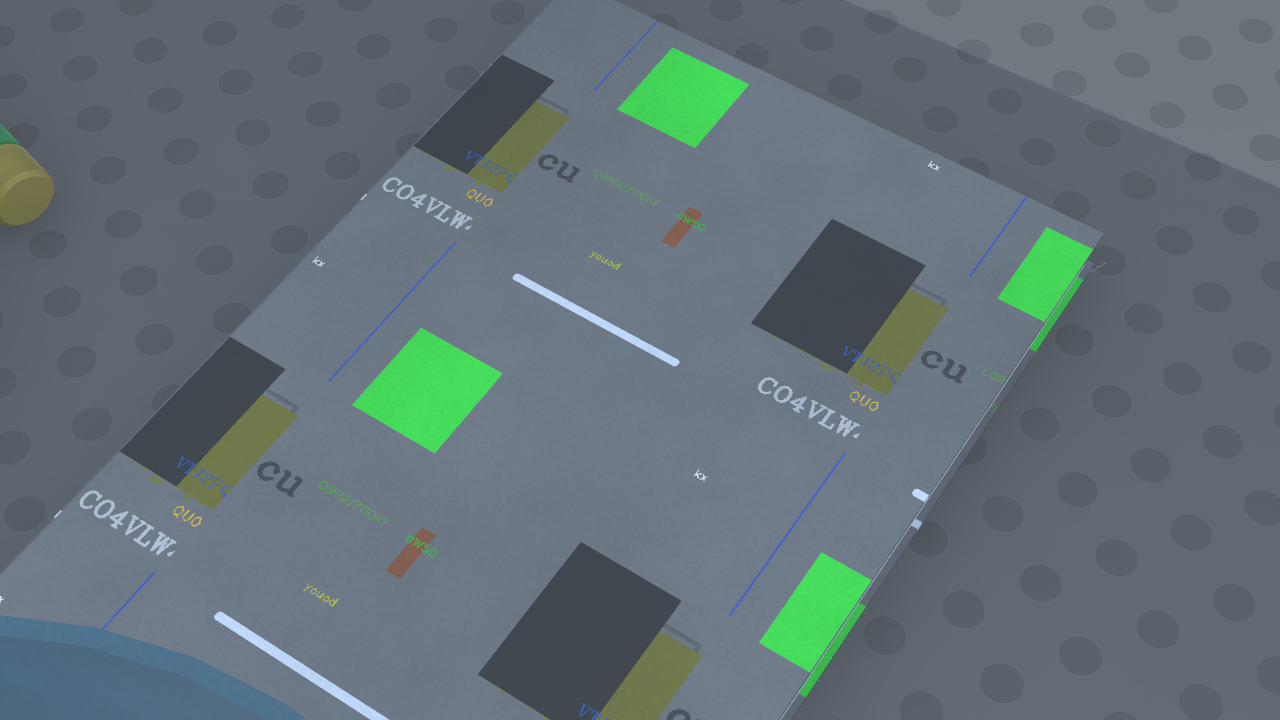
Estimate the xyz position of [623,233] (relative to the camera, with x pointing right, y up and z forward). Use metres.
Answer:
(-0.004, 0.027, 0.412)

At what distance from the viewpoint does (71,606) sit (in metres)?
0.361

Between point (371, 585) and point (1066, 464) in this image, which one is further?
point (1066, 464)

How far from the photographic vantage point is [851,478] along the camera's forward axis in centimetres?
37.8

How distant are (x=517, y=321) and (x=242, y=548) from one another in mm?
73

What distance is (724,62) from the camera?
441 millimetres

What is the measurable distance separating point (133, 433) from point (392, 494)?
0.199 feet

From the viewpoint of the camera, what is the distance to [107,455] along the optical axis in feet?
1.291

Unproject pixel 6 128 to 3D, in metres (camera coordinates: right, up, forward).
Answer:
(-0.145, 0.053, 0.444)

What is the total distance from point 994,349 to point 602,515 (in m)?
0.089

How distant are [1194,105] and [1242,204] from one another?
0.030 meters

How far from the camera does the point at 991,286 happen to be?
0.405 metres

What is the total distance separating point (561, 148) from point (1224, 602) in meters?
0.168

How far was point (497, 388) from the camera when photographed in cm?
39.0

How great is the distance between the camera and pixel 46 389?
1.321ft

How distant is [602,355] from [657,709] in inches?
3.09

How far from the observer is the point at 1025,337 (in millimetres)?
397

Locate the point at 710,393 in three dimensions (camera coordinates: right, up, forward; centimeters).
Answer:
(1.4, -0.7, 38.9)

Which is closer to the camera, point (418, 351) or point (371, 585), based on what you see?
point (371, 585)

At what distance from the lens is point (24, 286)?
1.371 ft
